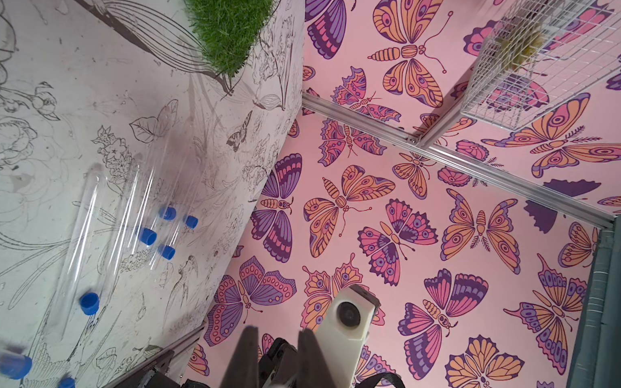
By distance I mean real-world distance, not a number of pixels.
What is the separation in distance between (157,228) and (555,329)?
1029 millimetres

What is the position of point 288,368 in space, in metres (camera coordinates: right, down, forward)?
(-0.016, 0.108, 0.181)

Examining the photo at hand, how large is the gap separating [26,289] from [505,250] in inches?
40.65

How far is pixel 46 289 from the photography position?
20.2cm

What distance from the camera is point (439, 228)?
0.87 meters

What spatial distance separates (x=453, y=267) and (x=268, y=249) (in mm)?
544

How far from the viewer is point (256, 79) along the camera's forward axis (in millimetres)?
461

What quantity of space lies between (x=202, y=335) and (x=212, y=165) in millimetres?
571

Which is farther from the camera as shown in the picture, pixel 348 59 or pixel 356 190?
pixel 356 190

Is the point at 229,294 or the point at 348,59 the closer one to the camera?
the point at 348,59

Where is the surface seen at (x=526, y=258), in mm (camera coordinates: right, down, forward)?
(611, 171, 861)

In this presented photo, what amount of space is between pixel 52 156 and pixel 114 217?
0.311 ft

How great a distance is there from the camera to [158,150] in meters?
0.27

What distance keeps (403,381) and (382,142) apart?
0.65 metres

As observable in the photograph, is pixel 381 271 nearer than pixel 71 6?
No

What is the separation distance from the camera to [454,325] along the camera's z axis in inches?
31.90

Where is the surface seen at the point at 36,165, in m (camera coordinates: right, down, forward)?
(-0.182, -0.017, 0.159)

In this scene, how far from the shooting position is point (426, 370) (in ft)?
2.56

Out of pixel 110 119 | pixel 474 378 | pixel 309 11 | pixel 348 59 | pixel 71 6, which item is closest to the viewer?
pixel 71 6

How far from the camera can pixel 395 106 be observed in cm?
81.1

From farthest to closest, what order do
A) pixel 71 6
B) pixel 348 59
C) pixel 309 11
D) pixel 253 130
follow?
pixel 348 59
pixel 309 11
pixel 253 130
pixel 71 6

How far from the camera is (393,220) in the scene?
34.02 inches

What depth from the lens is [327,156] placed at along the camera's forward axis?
2.950 feet
